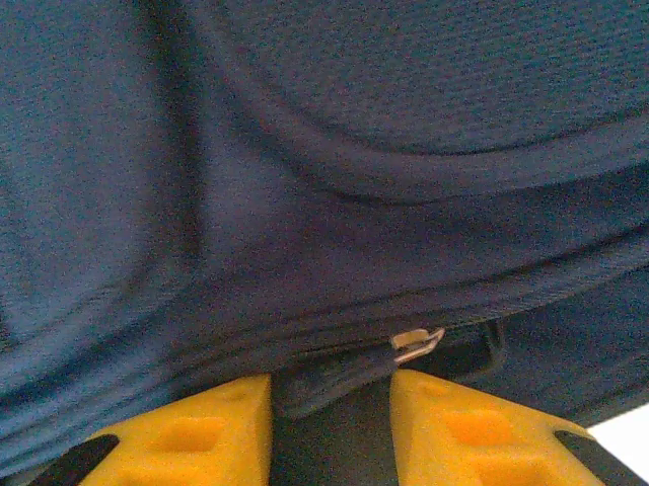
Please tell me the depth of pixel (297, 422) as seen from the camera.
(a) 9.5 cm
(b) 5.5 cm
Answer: (a)
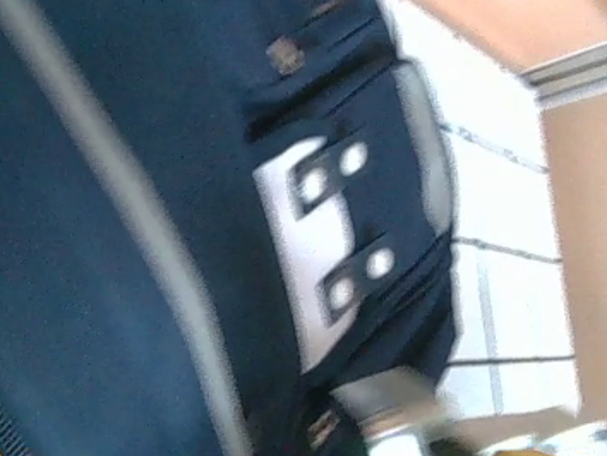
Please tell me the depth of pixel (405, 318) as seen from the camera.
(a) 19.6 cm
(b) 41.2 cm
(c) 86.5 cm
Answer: (b)
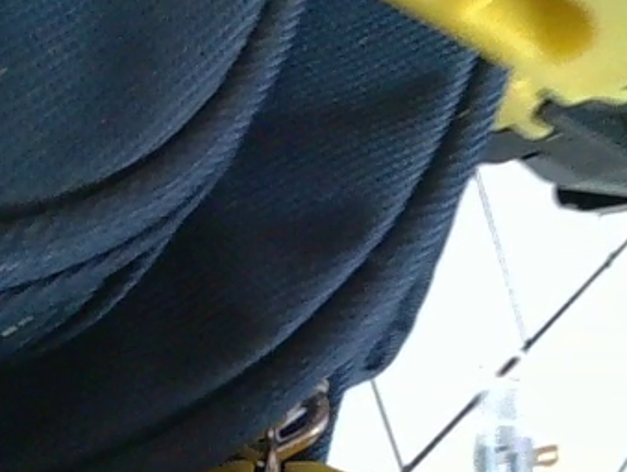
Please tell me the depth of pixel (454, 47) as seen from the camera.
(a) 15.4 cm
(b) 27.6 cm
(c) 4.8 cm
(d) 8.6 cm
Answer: (d)
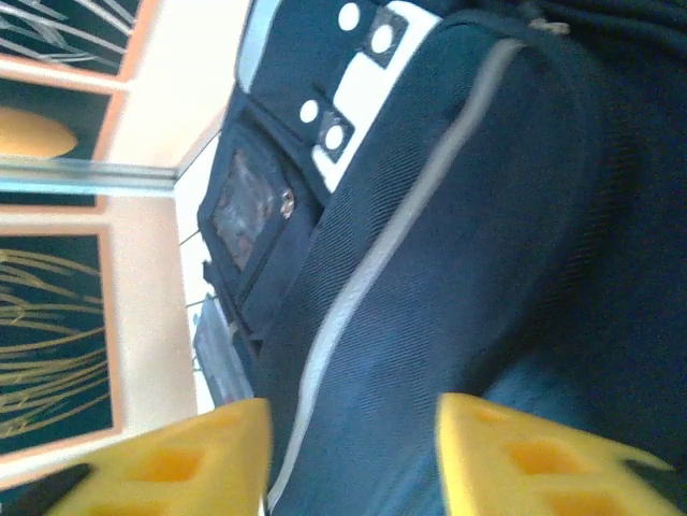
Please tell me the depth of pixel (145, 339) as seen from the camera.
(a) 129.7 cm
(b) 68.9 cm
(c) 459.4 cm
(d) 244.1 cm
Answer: (b)
